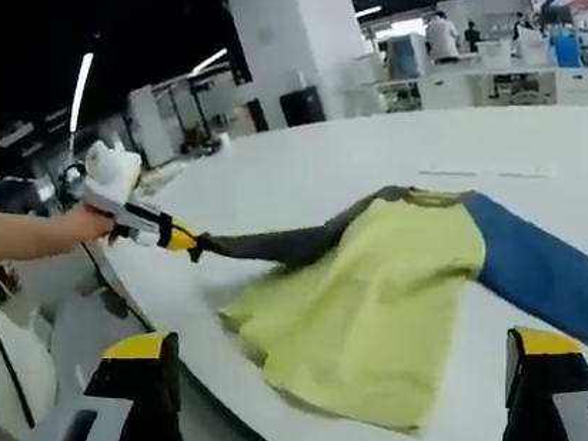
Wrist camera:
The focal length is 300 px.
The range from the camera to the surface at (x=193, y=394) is 31.5cm.
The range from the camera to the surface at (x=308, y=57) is 277.1cm.
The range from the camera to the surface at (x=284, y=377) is 29.2cm.
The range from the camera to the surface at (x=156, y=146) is 778.0cm.
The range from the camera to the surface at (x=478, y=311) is 27.0cm.
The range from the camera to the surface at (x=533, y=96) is 314.1cm.
